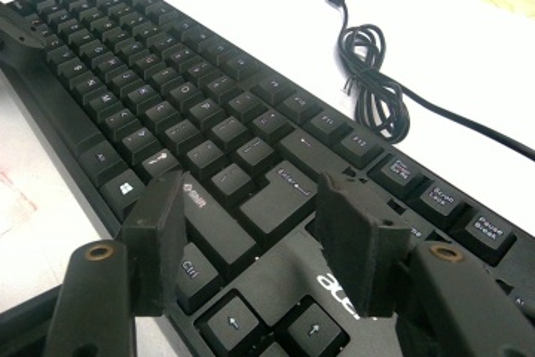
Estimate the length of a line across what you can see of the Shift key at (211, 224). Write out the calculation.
Real span ≈ 1.7 cm
Edge pixels: (194, 240), (226, 211)
Apparent span = √((226 - 194)² + (240 - 211)²) = 43 px
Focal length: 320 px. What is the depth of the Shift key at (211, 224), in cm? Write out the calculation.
Depth = focal length × real span / apparent span = 320 × 1.7 / 43 = 12.7 cm
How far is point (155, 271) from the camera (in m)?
0.072
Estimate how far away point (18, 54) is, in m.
0.193
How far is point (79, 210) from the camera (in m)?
0.160
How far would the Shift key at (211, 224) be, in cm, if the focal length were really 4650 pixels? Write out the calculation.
Depth = focal length × real span / apparent span = 4650 × 1.7 / 43 = 183.8 cm
